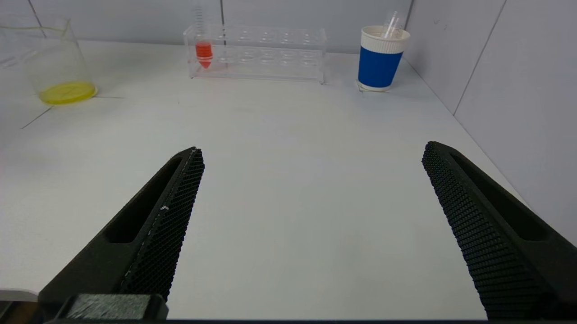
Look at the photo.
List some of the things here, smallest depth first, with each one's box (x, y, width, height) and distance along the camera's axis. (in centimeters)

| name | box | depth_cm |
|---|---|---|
| clear plastic beaker | [0, 15, 97, 90] | 38.4 |
| blue paper cup | [358, 26, 52, 65] | 46.0 |
| clear plastic tube | [380, 11, 19, 28] | 49.5 |
| clear plastic tube | [192, 1, 21, 68] | 49.6 |
| red liquid centrifuge tube | [195, 41, 18, 28] | 50.2 |
| clear test tube rack | [184, 24, 142, 60] | 58.6 |

